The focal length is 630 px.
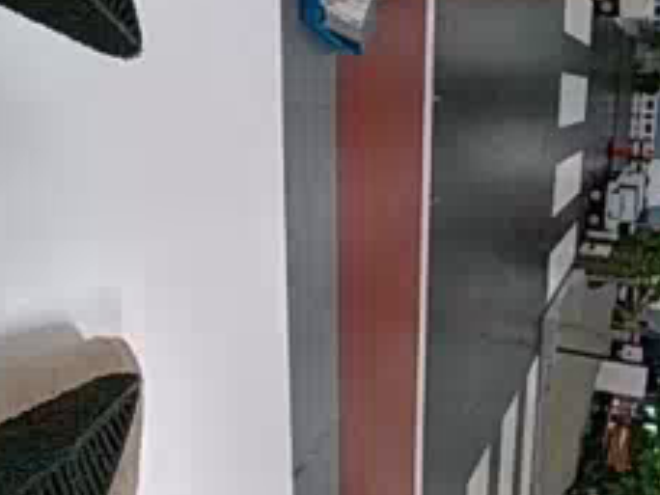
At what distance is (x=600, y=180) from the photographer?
9.962 metres

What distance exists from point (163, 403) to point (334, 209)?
1925 mm

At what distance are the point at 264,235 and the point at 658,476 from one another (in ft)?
37.722

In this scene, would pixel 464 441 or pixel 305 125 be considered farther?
pixel 464 441

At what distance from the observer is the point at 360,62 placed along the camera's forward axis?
93.45 inches

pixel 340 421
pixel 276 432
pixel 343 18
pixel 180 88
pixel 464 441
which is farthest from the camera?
pixel 464 441

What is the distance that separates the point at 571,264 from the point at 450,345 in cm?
492.0

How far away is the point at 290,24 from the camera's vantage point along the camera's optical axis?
1920mm

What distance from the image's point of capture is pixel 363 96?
242.0 centimetres

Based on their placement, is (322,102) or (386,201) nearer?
(322,102)

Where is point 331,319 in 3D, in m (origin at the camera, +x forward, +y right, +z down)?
(2.402, 0.011, 0.271)

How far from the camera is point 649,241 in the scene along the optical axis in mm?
8677

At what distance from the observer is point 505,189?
4.520 meters

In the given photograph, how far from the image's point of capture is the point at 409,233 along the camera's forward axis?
299.0 cm

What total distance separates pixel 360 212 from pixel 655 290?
278.70 inches

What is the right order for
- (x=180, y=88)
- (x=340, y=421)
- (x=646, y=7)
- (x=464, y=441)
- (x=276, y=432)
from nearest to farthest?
1. (x=180, y=88)
2. (x=276, y=432)
3. (x=340, y=421)
4. (x=464, y=441)
5. (x=646, y=7)

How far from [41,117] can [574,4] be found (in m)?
7.097

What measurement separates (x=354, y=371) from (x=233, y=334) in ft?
7.243

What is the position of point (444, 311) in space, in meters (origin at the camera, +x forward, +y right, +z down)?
(3.605, 0.666, 0.366)

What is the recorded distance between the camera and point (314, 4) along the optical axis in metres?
1.902

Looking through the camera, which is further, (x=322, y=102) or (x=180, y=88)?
(x=322, y=102)

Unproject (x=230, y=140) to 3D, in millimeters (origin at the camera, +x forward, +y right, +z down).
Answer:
(436, -68, -74)

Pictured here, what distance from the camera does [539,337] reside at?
6.361 m
